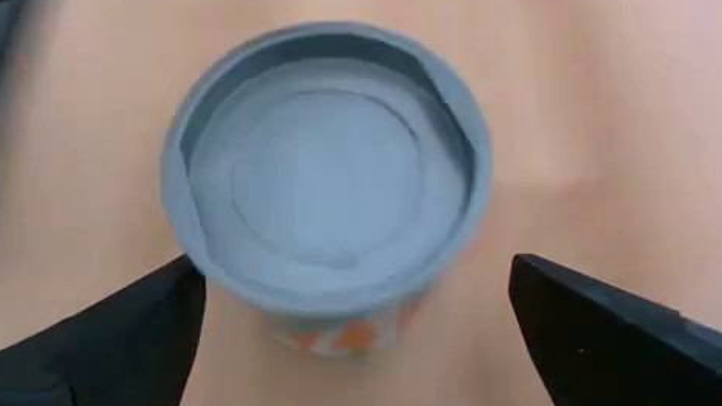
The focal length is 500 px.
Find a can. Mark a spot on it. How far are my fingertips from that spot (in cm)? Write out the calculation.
Where the fingertips would meet: at (365, 272), depth ≈ 10.9 cm
Can: at (331, 191), depth ≈ 9.1 cm
Forward = object depth − fingertip depth = 9.1 − 10.9 = -1.8 cm
Right of the fingertips ≈ -0.8 cm
Down from the fingertips ≈ -1.8 cm
Total distance = √(forward² + right² + down²) = √((-1.8)² + (-0.8)² + (-1.8)²) = 2.7 cm
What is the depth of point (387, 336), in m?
0.13
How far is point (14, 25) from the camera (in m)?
0.19
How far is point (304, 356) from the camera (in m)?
0.13
